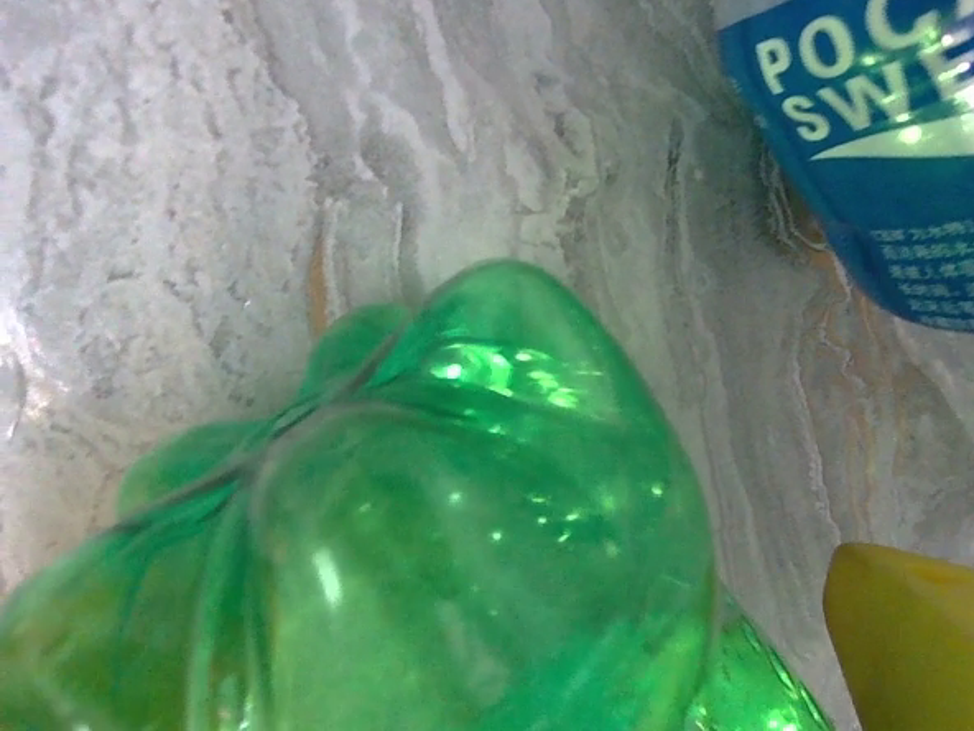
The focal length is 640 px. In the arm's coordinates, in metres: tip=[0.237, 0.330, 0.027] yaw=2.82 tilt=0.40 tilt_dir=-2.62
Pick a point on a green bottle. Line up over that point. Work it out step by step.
Green bottle: pixel (479, 552)
Going straight down, the gripper lands at: (536, 580)
Gap right in the image ~ -0.010 m
Gap up in the image ~ 0.010 m
Image right, in the arm's axes = (cos(yaw), sin(yaw)) = (cos(2.82), sin(2.82)) = (-0.949, 0.316)
Image up, in the arm's axes = (-sin(yaw), cos(yaw)) = (-0.316, -0.949)
Move = gap right * image right + gap up * image up = -0.010 * (-0.949, 0.316) + 0.010 * (-0.316, -0.949) = (0.006, -0.013) m
Target = tip + move = (0.237, 0.330) + (0.006, -0.013) = (0.243, 0.317) m
Distance to move = sqrt(0.006**2 + (-0.013)**2) = 0.014 m
Lined up already (within 0.02 m)? 0.014 < 0.02, so yes
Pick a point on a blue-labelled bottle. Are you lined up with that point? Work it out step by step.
Blue-labelled bottle: pixel (922, 124)
Going straight down, the gripper lands at: (536, 580)
Gap right in the image ~ 0.035 m
Gap up in the image ~ 0.060 m
Image right, in the arm's axes = (cos(yaw), sin(yaw)) = (cos(2.82), sin(2.82)) = (-0.949, 0.316)
Image up, in the arm's axes = (-sin(yaw), cos(yaw)) = (-0.316, -0.949)
Move = gap right * image right + gap up * image up = 0.035 * (-0.949, 0.316) + 0.060 * (-0.316, -0.949) = (-0.052, -0.046) m
Target = tip + move = (0.237, 0.330) + (-0.052, -0.046) = (0.185, 0.284) m
Distance to move = sqrt((-0.052)**2 + (-0.046)**2) = 0.069 m
Lined up (within 0.02 m)? 0.069 >= 0.02, so no
